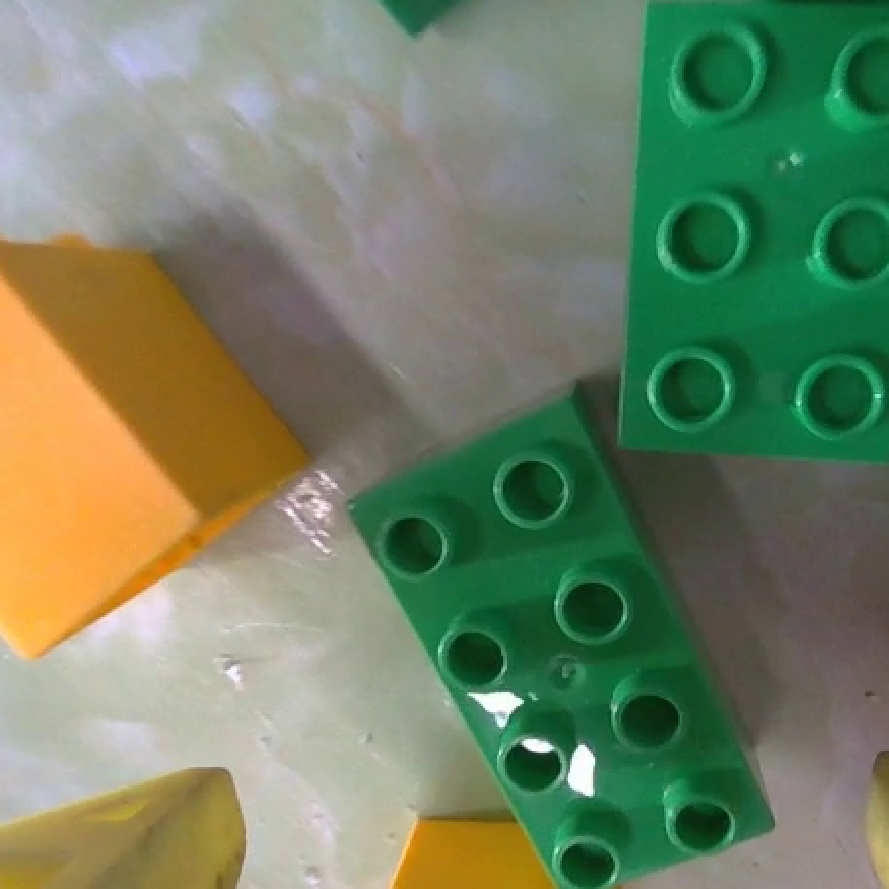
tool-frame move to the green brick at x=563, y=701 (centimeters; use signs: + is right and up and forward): [+0.2, +0.5, +1.1]
